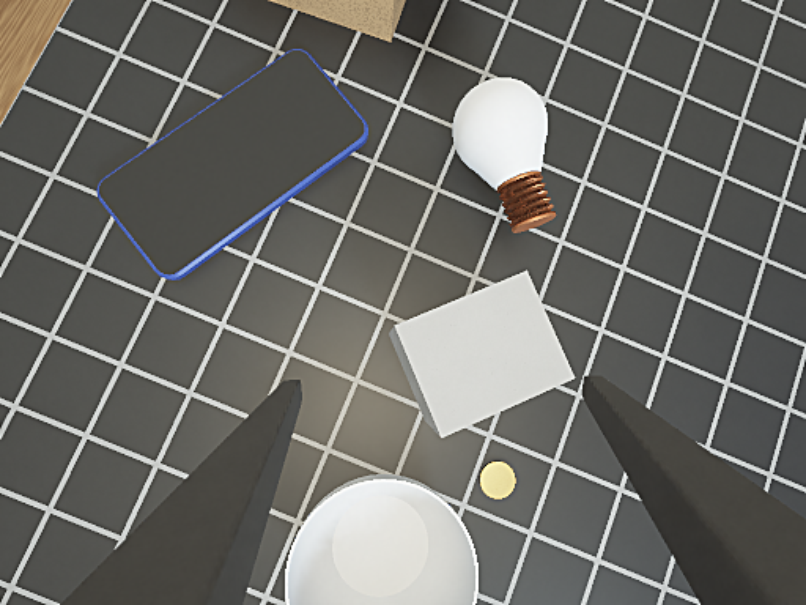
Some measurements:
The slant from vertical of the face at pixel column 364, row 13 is 0 deg.
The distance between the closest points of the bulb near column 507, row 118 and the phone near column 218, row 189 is 2.0 in.
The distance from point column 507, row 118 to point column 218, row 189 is 6.4 in.
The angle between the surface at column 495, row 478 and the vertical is 90 deg.
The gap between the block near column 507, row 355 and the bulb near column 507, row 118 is 1.2 in.
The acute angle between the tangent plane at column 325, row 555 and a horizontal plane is 46 deg.
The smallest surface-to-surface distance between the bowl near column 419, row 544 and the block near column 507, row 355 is 1.0 in.
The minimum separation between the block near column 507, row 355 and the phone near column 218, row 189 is 3.8 in.
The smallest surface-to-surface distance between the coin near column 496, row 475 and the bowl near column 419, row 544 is 1.1 in.
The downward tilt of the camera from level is 82 deg.
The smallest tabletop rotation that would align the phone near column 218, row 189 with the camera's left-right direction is 39 deg.
